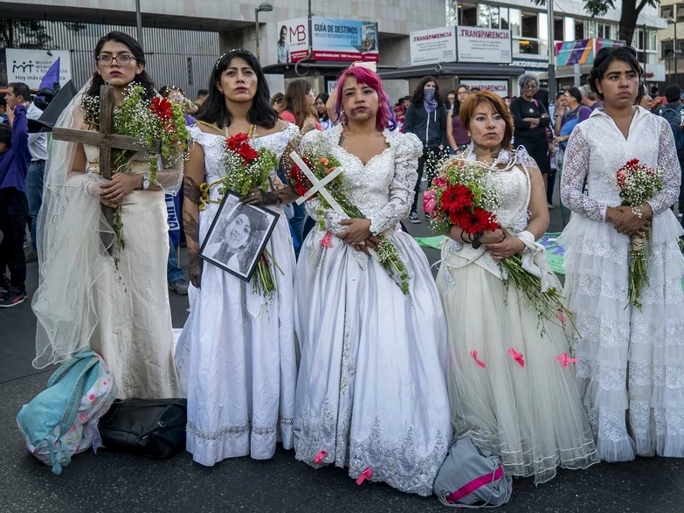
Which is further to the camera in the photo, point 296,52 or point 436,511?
point 296,52

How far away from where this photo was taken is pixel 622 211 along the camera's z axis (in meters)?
3.94

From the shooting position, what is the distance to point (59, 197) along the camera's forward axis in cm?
434

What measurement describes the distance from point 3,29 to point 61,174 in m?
25.8

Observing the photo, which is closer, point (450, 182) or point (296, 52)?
point (450, 182)

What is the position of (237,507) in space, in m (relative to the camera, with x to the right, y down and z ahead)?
(-0.50, 1.20, 3.57)

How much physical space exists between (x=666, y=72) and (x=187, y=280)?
66.4m

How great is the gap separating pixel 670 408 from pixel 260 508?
85.4 inches

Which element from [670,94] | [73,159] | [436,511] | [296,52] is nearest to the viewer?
[436,511]

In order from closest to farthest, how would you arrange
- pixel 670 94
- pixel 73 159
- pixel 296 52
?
pixel 73 159, pixel 670 94, pixel 296 52

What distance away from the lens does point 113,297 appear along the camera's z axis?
4.49m

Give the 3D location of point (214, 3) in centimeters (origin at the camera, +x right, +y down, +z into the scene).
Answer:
(-510, -1014, 2990)

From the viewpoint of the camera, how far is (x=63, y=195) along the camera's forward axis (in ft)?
14.2

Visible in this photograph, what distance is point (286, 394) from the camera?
4088mm

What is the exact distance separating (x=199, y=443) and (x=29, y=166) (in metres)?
6.30

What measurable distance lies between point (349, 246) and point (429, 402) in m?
0.93

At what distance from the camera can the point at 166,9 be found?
28.7 m

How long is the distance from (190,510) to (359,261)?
4.86 ft

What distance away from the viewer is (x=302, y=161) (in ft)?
13.1

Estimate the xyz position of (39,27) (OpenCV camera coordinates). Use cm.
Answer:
(-1087, -826, 2722)

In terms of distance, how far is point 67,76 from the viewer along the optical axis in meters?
24.5

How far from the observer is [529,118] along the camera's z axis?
1183 cm

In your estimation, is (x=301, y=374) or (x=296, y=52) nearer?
(x=301, y=374)
